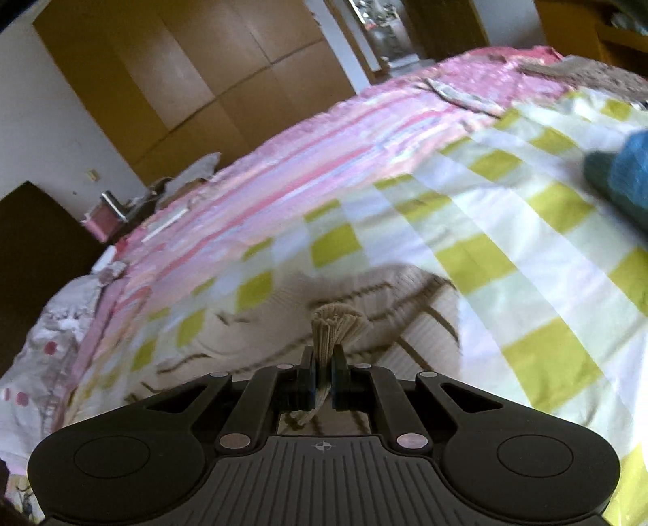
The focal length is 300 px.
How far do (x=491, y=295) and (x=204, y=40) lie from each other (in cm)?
217.5

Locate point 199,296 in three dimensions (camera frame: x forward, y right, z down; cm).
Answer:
(44.0, -19.4, 2.6)

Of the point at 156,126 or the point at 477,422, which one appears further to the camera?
the point at 156,126

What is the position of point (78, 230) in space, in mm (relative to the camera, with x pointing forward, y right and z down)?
(1066, -1165, -232)

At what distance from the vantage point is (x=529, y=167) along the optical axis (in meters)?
0.268

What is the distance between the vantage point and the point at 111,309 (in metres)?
0.671

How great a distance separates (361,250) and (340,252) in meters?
0.026

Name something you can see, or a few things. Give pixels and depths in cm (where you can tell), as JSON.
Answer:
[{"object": "sweater", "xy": [421, 320], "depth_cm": 19.4}, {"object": "teal garment", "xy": [624, 174]}]

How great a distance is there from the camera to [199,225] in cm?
71.1

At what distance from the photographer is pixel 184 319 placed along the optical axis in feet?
1.352

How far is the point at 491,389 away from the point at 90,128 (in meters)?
2.467

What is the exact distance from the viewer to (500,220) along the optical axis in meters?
0.248

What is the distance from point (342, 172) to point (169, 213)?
0.799 meters

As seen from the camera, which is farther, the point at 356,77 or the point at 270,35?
the point at 356,77

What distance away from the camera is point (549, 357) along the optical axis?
153mm

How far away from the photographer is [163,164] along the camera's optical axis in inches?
73.56

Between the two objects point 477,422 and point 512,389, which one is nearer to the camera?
point 477,422

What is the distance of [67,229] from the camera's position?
3.272 ft
